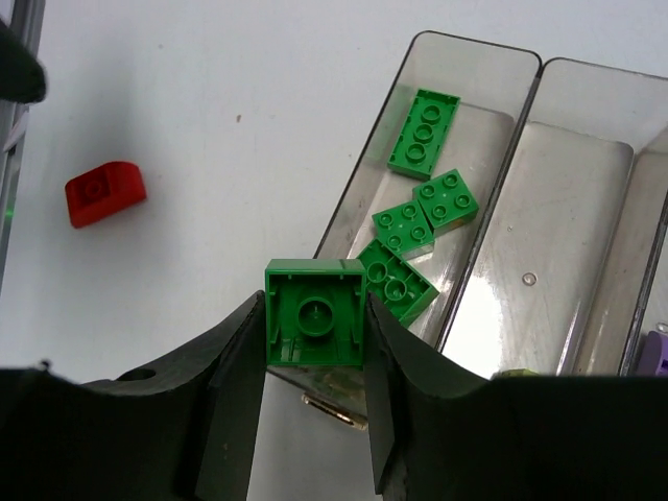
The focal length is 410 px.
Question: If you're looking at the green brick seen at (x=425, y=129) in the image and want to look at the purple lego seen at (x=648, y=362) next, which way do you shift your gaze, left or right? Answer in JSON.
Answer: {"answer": "right"}

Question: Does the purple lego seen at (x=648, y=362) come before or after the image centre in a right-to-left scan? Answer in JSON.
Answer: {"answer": "before"}

